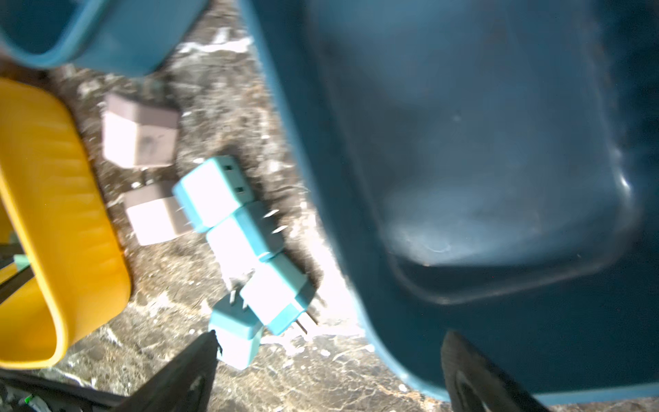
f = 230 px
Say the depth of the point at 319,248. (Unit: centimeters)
About 18.6 centimeters.
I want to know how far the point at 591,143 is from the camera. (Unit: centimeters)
About 12.8 centimeters.
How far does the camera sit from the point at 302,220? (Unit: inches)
About 7.3 inches.
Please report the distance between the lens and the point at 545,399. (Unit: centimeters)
About 9.9 centimeters.
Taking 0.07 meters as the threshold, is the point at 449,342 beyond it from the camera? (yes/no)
Yes.
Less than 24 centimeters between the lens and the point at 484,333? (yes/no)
Yes.
